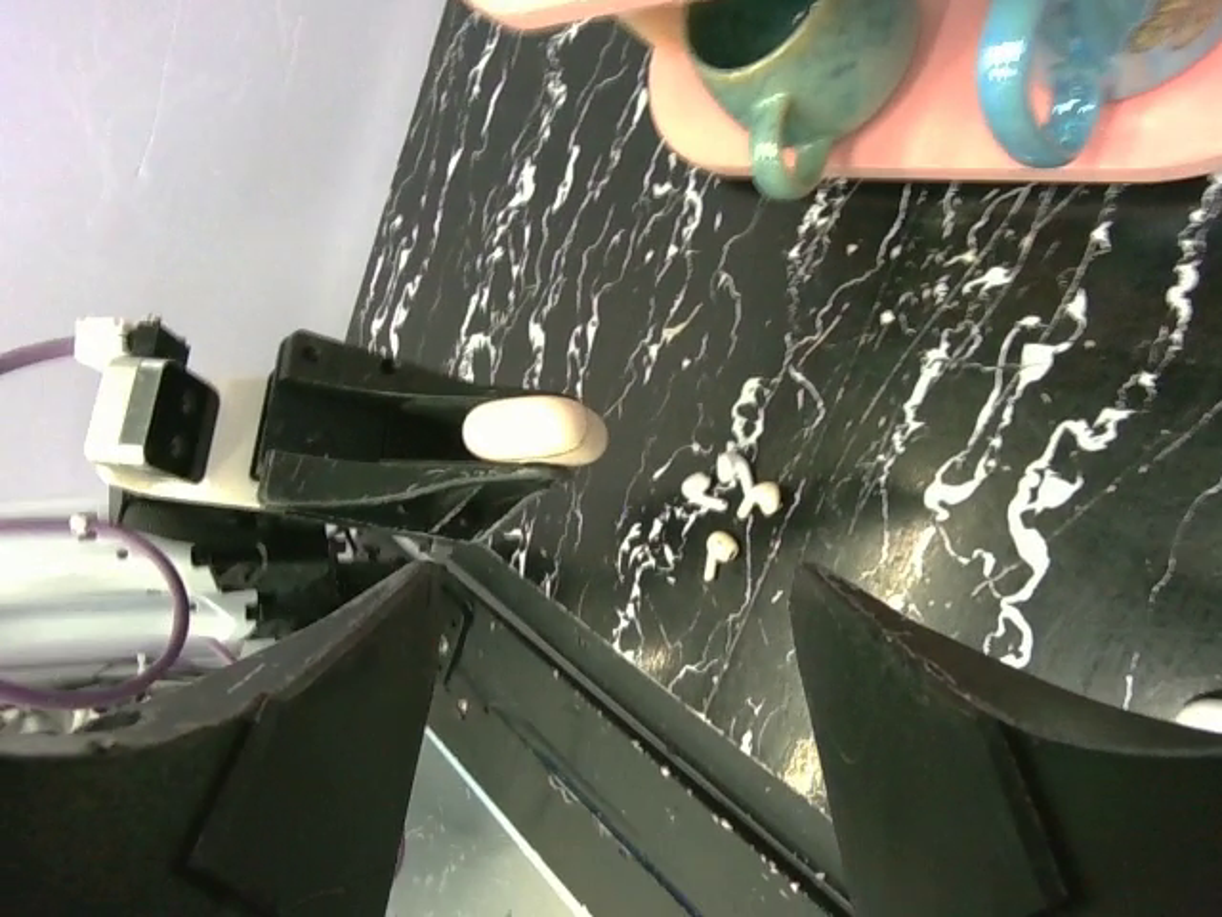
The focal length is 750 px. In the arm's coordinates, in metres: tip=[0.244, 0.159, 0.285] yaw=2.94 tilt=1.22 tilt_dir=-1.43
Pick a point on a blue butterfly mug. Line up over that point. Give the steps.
Blue butterfly mug: at (1096, 52)
Going straight down, the gripper lands at: (1010, 596)
Offset right in the picture ≈ 0.075 m
Offset up in the picture ≈ 0.197 m
Picture right, in the arm's axes = (cos(yaw), sin(yaw)) = (cos(2.94), sin(2.94)) = (-0.980, 0.200)
Picture up, in the arm's axes = (-sin(yaw), cos(yaw)) = (-0.200, -0.980)
Move = offset right × picture right + offset up × picture up = 0.075 × (-0.980, 0.200) + 0.197 × (-0.200, -0.980) = (-0.113, -0.178) m
Target = tip + move = (0.244, 0.159) + (-0.113, -0.178) = (0.131, -0.019) m
Distance to move = √((-0.113)² + (-0.178)²) = 0.211 m
Lined up already (within 0.02 m)? 0.211 ≥ 0.02, so no
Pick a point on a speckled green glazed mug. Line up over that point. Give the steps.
Speckled green glazed mug: at (799, 71)
Going straight down, the gripper lands at: (1010, 596)
Offset right in the picture ≈ -0.034 m
Offset up in the picture ≈ 0.234 m
Picture right, in the arm's axes = (cos(yaw), sin(yaw)) = (cos(2.94), sin(2.94)) = (-0.980, 0.200)
Picture up, in the arm's axes = (-sin(yaw), cos(yaw)) = (-0.200, -0.980)
Move = offset right × picture right + offset up × picture up = -0.034 × (-0.980, 0.200) + 0.234 × (-0.200, -0.980) = (-0.013, -0.236) m
Target = tip + move = (0.244, 0.159) + (-0.013, -0.236) = (0.231, -0.077) m
Distance to move = √((-0.013)² + (-0.236)²) = 0.236 m
Lined up already (within 0.02 m)? 0.236 ≥ 0.02, so no
